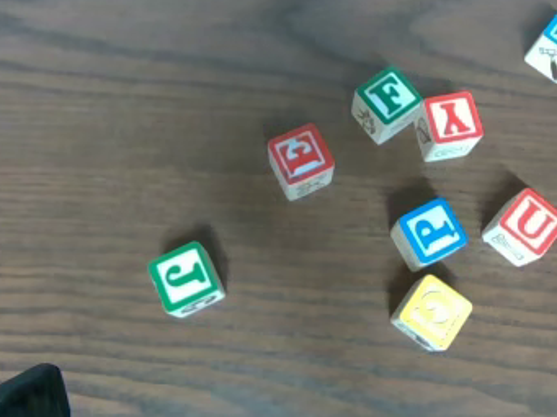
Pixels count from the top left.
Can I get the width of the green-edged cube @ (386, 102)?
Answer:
around 3.8 cm
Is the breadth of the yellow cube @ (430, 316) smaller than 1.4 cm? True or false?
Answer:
false
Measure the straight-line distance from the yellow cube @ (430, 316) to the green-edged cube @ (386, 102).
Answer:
around 12.6 cm
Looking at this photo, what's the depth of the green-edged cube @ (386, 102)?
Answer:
around 31.5 cm
